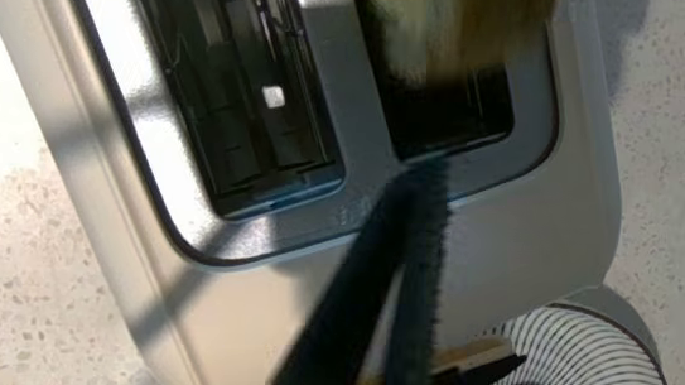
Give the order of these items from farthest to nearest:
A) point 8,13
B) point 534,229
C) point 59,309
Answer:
point 59,309, point 534,229, point 8,13

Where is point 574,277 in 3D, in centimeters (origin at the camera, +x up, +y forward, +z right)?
(-2.2, 20.6, 6.0)

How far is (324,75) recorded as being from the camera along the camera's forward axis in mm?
181

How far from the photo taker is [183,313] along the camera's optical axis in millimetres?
188

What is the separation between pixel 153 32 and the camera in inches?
6.83

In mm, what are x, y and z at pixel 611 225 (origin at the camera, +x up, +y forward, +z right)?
(-8, 203, 69)

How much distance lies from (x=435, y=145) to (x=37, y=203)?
0.660 ft

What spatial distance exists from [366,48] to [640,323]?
0.287 m

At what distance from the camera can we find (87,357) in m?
0.361

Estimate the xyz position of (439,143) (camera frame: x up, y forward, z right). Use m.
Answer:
(0.011, 0.192, 0.023)

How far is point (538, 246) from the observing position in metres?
0.200

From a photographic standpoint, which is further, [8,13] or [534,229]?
[534,229]

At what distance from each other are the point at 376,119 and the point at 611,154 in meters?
0.061

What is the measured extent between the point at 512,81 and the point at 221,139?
0.217 ft

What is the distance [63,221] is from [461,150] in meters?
0.203

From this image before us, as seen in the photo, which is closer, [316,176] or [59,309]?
[316,176]

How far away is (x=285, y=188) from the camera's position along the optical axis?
0.616 feet

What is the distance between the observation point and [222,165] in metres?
0.184

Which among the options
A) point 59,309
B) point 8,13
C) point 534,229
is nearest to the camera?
point 8,13

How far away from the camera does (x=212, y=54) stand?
17.7 centimetres

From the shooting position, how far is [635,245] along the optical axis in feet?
1.278

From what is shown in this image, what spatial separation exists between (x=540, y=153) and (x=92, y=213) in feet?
0.326
